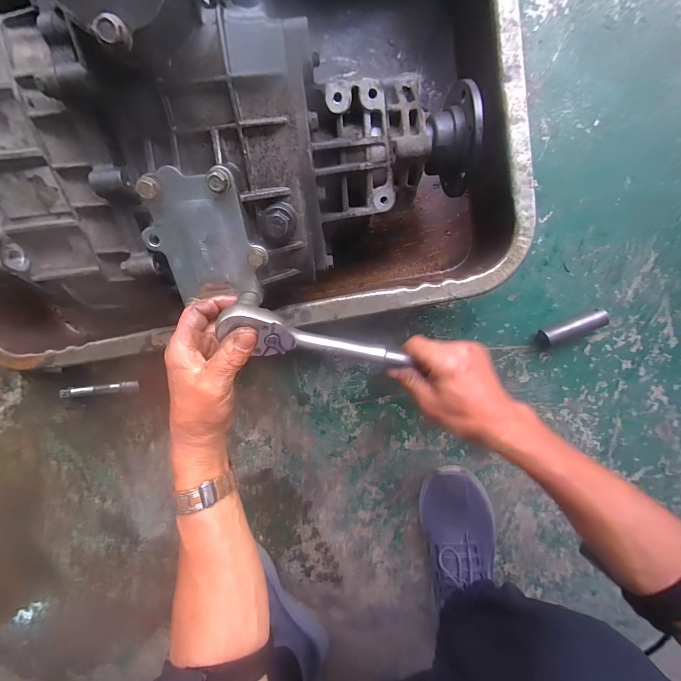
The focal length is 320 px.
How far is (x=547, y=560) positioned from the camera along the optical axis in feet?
1.642

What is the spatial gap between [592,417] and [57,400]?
2.556 feet

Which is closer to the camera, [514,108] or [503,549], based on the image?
[514,108]

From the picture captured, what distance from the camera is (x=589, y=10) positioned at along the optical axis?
38.9cm

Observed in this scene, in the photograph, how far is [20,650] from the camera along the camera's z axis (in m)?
0.555

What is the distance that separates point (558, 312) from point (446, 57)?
1.147ft

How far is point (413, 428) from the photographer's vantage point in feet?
1.570

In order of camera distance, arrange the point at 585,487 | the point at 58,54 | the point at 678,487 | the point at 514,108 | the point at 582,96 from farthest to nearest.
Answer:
the point at 678,487, the point at 582,96, the point at 514,108, the point at 585,487, the point at 58,54

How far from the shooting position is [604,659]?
20.3 centimetres

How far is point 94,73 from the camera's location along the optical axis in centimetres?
22.4

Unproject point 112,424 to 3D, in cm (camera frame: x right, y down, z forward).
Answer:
(-33.9, 12.4, 48.2)

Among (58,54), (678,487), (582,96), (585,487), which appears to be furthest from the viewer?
(678,487)

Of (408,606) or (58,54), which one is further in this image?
(408,606)

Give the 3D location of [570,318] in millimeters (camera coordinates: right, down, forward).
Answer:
(308, -30, 436)

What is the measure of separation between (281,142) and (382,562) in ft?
1.885

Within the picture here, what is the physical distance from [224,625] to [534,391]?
448 mm

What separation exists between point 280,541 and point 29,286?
1.714 ft

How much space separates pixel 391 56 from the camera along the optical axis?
0.401m

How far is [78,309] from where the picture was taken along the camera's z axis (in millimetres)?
483

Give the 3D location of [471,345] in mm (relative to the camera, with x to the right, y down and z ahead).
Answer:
(126, 4, 312)

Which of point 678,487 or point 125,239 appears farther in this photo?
point 678,487

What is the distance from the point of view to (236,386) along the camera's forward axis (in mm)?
475

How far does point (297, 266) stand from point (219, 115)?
13.8cm
